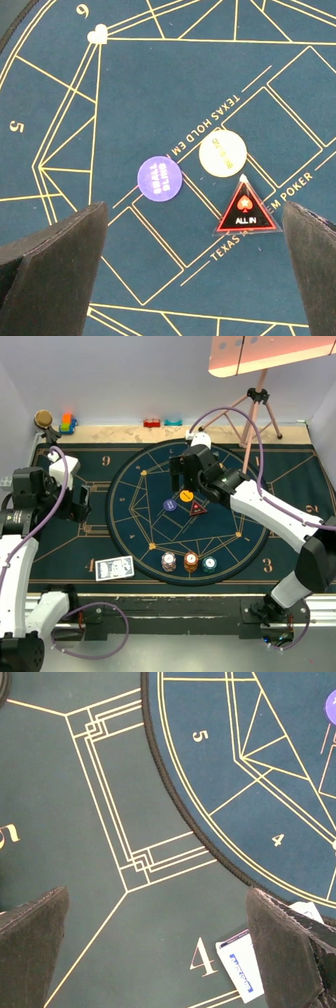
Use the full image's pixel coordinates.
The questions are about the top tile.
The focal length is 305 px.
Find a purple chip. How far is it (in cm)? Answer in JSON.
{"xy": [159, 178], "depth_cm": 31.9}
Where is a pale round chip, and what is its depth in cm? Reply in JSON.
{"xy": [222, 153], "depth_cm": 31.2}
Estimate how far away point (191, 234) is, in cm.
31.8
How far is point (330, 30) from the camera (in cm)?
30.9
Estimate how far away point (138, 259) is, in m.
0.32
